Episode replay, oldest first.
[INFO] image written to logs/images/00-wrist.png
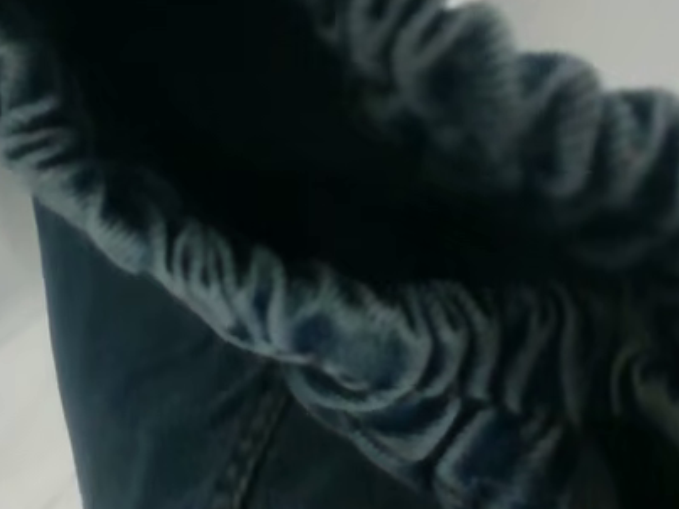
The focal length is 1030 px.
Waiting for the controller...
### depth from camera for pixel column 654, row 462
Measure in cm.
11.3

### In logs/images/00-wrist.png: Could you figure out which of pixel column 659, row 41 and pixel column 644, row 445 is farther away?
pixel column 659, row 41

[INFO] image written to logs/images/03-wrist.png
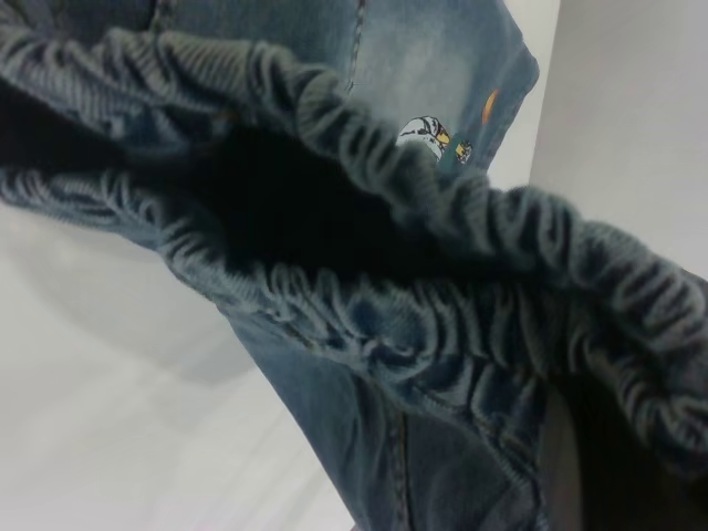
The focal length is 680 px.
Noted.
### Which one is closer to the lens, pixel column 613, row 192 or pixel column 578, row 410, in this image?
pixel column 578, row 410

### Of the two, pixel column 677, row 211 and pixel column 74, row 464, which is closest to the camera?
pixel column 74, row 464

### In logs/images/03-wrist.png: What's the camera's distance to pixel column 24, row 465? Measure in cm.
27.7

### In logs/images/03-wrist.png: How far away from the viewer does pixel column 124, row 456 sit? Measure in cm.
32.3

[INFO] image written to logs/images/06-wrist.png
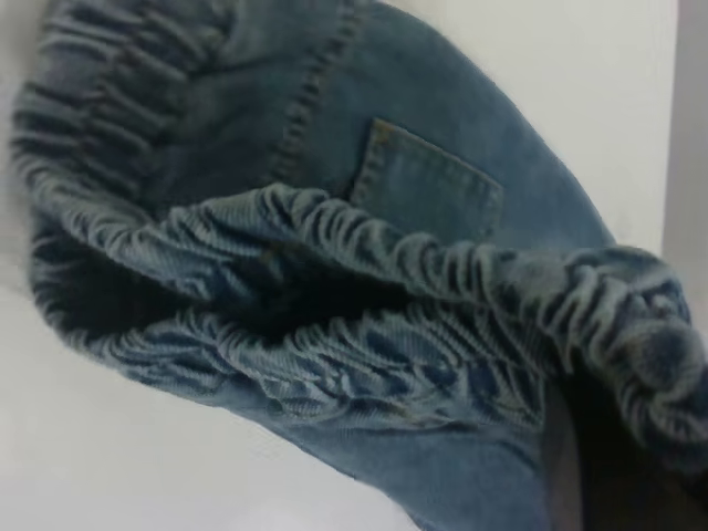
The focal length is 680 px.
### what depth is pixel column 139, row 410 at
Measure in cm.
24.0

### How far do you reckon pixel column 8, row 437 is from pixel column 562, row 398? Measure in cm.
17.5

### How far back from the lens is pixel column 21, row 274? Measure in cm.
19.7

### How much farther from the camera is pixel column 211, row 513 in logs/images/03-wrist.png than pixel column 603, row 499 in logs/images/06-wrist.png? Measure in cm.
32.9

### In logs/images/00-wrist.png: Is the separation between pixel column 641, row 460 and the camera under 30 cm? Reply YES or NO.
YES

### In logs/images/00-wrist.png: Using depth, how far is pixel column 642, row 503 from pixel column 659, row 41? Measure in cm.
65.5

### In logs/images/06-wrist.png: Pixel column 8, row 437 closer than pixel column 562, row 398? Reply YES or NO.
NO

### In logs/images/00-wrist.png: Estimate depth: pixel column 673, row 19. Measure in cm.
69.0

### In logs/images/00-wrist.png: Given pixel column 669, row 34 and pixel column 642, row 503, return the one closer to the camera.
pixel column 642, row 503

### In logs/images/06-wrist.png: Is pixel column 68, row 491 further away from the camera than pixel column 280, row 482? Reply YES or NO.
NO

